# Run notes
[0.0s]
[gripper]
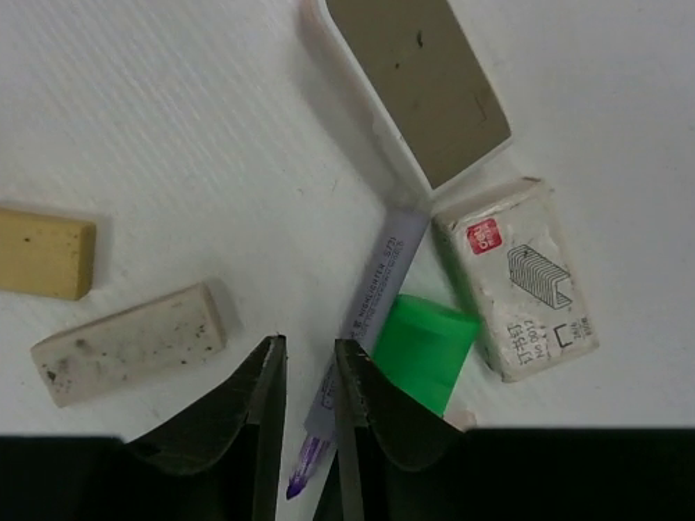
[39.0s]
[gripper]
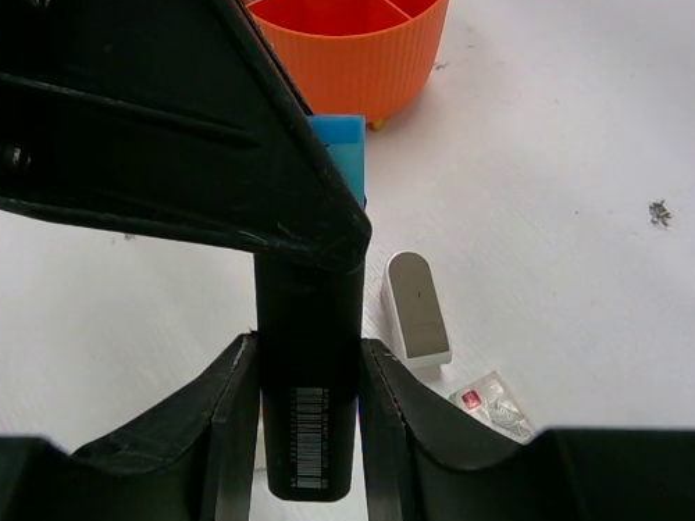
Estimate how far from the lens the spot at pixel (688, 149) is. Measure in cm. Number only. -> 40.7
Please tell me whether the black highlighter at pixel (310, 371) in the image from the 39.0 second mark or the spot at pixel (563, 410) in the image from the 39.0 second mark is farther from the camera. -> spot at pixel (563, 410) in the image from the 39.0 second mark
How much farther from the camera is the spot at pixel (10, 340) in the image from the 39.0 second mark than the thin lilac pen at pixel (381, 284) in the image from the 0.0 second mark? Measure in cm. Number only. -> 15.6
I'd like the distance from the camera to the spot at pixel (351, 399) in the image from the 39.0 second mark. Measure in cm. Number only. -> 9.7
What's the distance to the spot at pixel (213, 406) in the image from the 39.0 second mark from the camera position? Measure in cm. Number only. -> 9.2
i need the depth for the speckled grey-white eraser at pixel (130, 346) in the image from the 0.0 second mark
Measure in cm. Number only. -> 15.6
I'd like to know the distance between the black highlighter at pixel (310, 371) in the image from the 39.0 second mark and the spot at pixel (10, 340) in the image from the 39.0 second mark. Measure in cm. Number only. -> 27.2
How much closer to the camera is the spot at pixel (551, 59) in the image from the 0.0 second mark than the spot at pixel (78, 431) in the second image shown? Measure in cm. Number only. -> 13.0
